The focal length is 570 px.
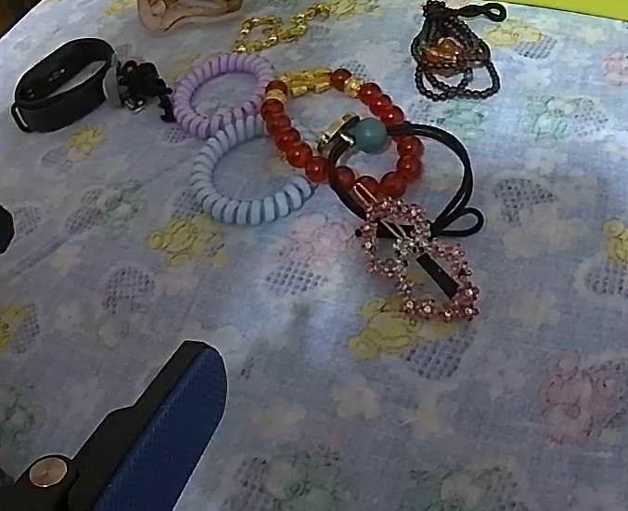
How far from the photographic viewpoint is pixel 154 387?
9.6cm

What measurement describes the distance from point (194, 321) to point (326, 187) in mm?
71

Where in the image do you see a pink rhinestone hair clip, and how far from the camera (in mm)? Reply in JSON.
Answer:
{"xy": [420, 264], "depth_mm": 184}

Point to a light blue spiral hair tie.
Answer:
(249,179)

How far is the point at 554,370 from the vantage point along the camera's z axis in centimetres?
15.8

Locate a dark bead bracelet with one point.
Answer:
(454, 55)

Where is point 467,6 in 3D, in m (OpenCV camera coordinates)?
(0.073, -0.123, 0.257)

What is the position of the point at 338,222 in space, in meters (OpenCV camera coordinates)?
(0.009, -0.012, 0.206)

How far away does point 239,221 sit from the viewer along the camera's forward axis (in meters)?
0.21

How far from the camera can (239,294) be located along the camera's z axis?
0.647 feet

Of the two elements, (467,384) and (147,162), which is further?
(147,162)

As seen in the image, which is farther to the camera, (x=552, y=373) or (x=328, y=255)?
(x=328, y=255)

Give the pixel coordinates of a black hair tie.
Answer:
[451,168]

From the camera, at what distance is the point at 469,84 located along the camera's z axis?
234 millimetres

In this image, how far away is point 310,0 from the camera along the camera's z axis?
295 mm

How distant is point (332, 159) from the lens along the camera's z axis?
0.670 feet

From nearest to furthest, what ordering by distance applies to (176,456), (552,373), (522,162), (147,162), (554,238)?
1. (176,456)
2. (552,373)
3. (554,238)
4. (522,162)
5. (147,162)

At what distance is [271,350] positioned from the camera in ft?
0.60

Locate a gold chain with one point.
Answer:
(275, 32)

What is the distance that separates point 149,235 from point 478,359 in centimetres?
13.3

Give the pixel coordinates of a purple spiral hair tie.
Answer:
[224, 98]

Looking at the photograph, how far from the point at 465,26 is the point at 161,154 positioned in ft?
0.49

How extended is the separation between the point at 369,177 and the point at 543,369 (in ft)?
0.30
